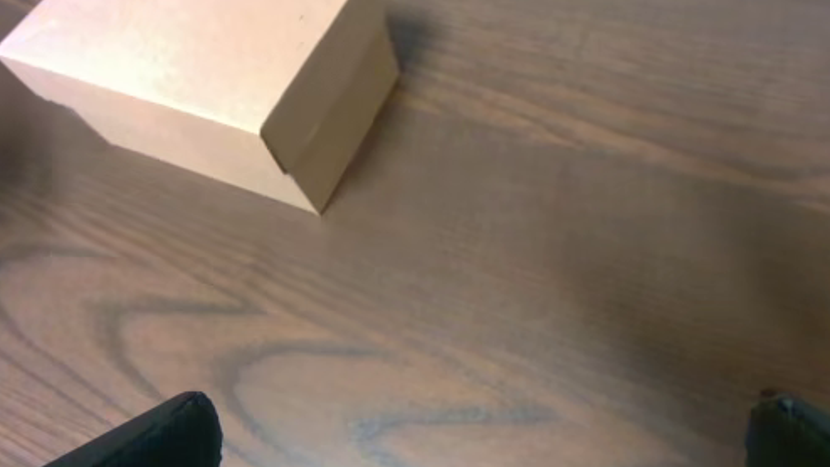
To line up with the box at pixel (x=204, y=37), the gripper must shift left.
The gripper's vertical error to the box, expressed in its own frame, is 4.5cm up.
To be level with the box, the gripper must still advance 25.8cm.
